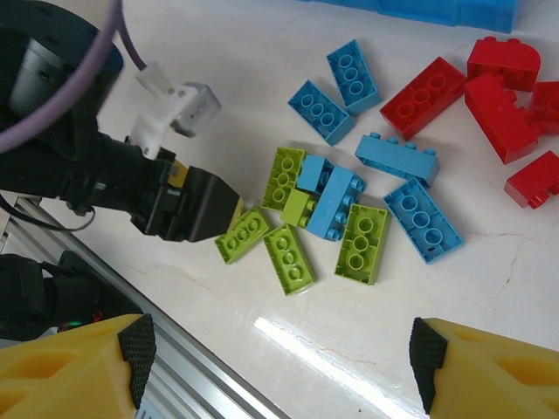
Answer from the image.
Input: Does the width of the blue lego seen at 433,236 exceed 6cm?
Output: no
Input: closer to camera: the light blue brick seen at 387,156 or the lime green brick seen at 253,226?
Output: the light blue brick
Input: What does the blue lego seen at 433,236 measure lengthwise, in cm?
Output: 6.3cm
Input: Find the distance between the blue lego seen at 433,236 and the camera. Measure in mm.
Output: 268mm
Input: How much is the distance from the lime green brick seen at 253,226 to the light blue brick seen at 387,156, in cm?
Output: 15.2cm
